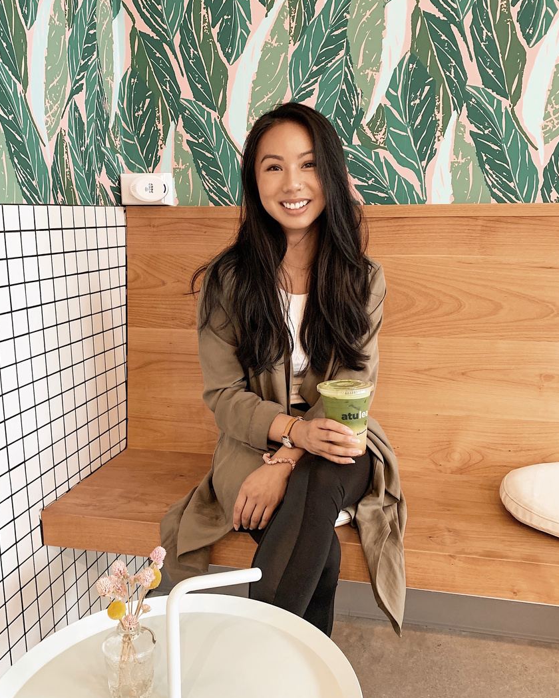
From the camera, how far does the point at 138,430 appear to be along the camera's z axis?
2.04 m

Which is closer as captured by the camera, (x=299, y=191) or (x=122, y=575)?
(x=122, y=575)

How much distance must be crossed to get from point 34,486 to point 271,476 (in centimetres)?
62

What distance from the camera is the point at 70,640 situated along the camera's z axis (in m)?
0.91

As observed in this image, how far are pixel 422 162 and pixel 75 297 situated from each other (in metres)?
1.06

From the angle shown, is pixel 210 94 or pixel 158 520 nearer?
pixel 158 520

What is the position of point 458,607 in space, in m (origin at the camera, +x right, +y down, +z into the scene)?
(0.54, 0.78, 1.86)

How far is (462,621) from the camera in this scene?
6.11 feet

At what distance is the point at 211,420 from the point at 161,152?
2.83ft

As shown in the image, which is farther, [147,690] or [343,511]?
[343,511]

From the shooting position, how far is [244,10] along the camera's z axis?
71.5 inches

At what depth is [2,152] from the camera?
137 cm

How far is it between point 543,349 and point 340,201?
738mm

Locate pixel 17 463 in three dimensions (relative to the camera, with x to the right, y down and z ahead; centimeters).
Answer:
(-62, 27, 146)

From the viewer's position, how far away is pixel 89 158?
1.77 metres

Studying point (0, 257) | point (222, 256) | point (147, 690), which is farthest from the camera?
point (222, 256)

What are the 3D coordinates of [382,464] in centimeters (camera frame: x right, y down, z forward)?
(25, 28, 147)

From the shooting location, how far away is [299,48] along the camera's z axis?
5.93 feet

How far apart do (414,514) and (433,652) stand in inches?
18.6

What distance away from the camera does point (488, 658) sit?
1742mm

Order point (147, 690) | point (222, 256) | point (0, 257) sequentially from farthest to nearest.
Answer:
point (222, 256) > point (0, 257) > point (147, 690)

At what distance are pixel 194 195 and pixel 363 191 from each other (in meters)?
0.53

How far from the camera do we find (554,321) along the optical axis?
175 centimetres
